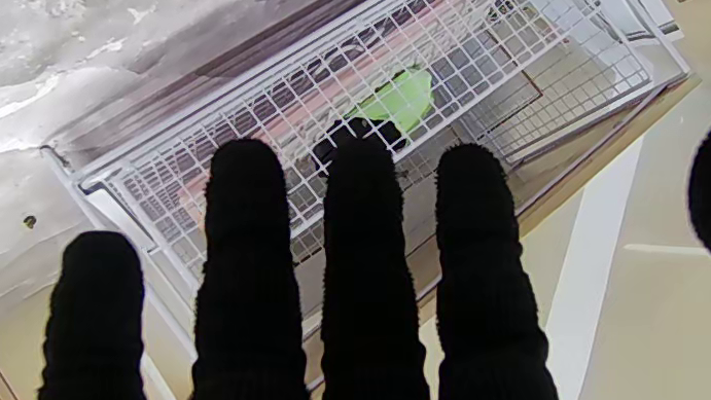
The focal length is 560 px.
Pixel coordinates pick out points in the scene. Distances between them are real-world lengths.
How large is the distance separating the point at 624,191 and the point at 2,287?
1.962 ft

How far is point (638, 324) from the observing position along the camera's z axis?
1.878 feet

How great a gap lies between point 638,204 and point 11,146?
22.90 inches

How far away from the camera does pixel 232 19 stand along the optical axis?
0.287 meters

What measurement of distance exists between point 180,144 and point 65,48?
87 mm

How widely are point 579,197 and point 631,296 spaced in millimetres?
117

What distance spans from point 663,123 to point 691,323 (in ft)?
0.751

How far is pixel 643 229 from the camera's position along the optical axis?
59.9cm

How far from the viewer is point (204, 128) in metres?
0.307

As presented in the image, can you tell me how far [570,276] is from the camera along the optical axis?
582mm

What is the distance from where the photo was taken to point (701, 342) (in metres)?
0.570

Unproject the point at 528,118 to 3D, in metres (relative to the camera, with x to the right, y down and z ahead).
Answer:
(0.196, -0.092, 0.622)

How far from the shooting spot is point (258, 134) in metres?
0.322

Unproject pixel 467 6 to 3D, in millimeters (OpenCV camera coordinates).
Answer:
(75, -130, 368)

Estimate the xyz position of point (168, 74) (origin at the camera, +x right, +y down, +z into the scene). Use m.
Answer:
(-0.097, -0.066, 0.299)

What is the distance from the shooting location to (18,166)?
28.8 centimetres

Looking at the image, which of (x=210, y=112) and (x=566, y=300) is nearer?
(x=210, y=112)

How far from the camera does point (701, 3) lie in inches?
29.07

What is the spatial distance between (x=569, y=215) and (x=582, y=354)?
0.146 metres
